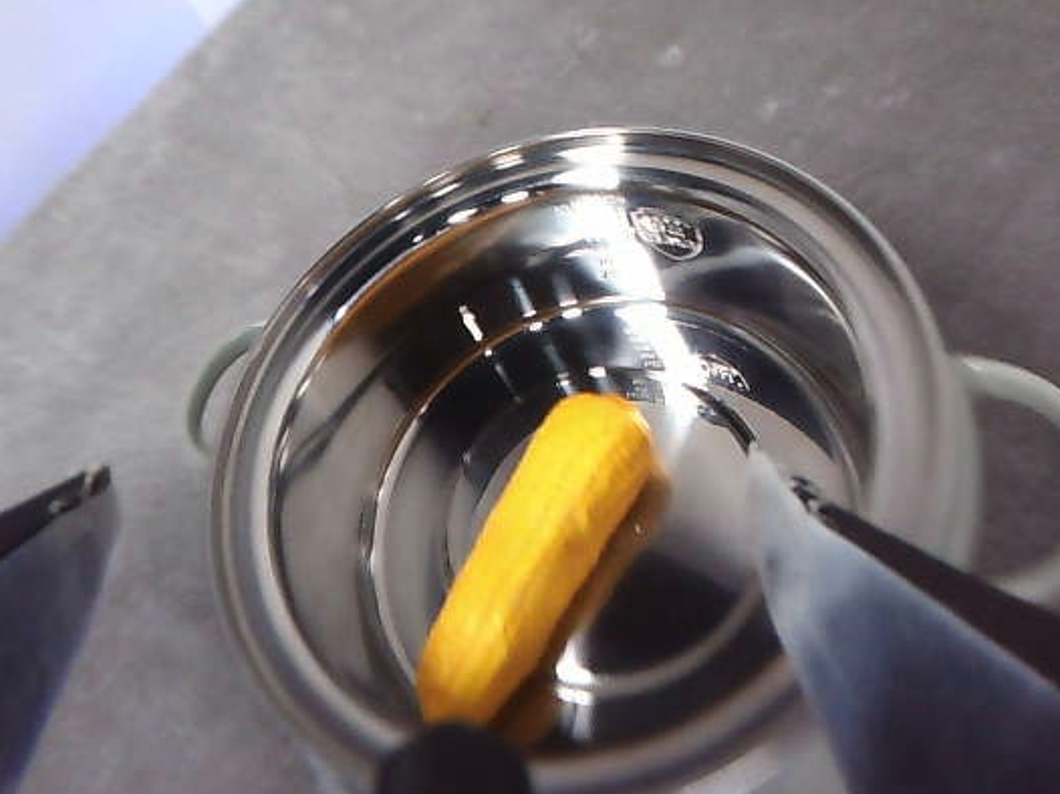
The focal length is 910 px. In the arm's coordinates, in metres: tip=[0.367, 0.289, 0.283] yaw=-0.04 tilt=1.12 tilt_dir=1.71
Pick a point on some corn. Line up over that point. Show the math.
Corn: at (587, 464)
Going straight down, the gripper lands at: (618, 749)
Gap right in the image: about -0.005 m
Gap up in the image: about 0.105 m
Image right, in the arm's axes = (cos(yaw), sin(yaw)) = (cos(-0.04), sin(-0.04)) = (0.999, -0.040)
Image up, in the arm's axes = (-sin(yaw), cos(yaw)) = (0.040, 0.999)
Move = gap right * image right + gap up * image up = -0.005 * (0.999, -0.040) + 0.105 * (0.040, 0.999) = (-0.001, 0.105) m
New position = tip + move = (0.367, 0.289) + (-0.001, 0.105) = (0.366, 0.394) m
Distance to move = sqrt((-0.001)^2 + 0.105^2) = 0.105 m
Lined up already (within 0.02 m)? 0.105 >= 0.02, so no
